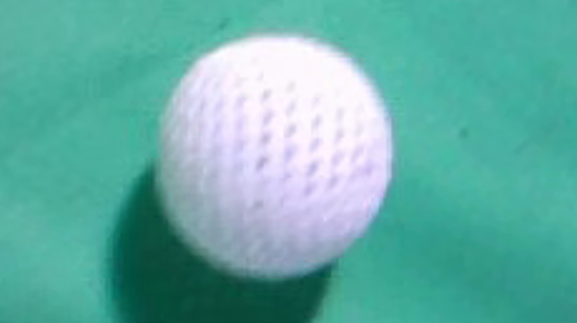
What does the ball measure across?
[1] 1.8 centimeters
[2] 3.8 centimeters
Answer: 2
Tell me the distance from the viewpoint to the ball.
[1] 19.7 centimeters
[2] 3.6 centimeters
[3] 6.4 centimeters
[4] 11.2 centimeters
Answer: 1
